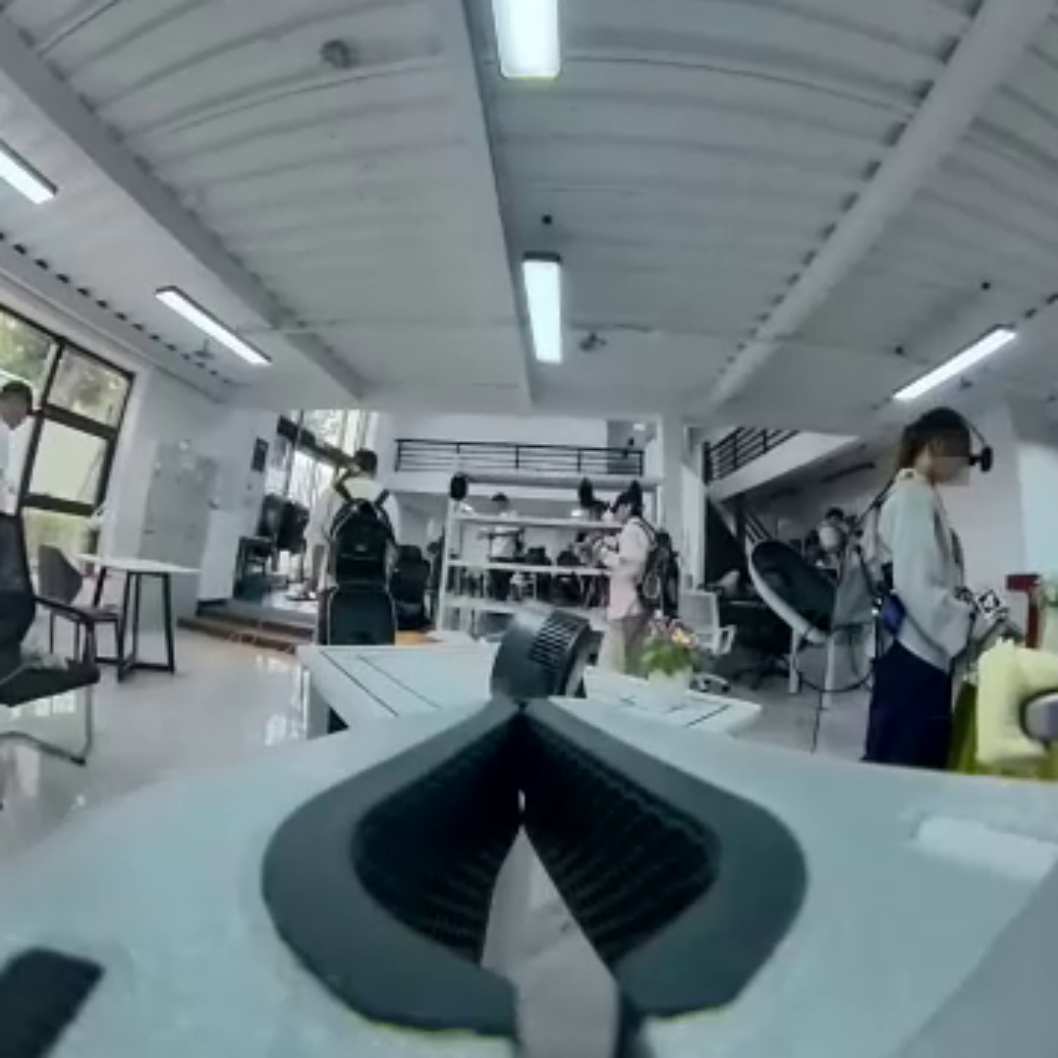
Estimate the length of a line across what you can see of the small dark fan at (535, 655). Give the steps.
Actual span ≈ 10.5 cm
Opposite edges: (496, 655), (584, 655)
Apparent span = 584 − 496 = 88 px
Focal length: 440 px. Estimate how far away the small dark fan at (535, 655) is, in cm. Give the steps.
Depth = focal length × actual span / apparent span = 440 × 10.5 / 88 = 52.5 cm
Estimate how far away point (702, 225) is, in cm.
213.9
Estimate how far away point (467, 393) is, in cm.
451.8
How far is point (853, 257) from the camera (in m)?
1.967
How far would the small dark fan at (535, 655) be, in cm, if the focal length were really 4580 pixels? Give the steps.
Depth = focal length × actual span / apparent span = 4580 × 10.5 / 88 = 546.5 cm
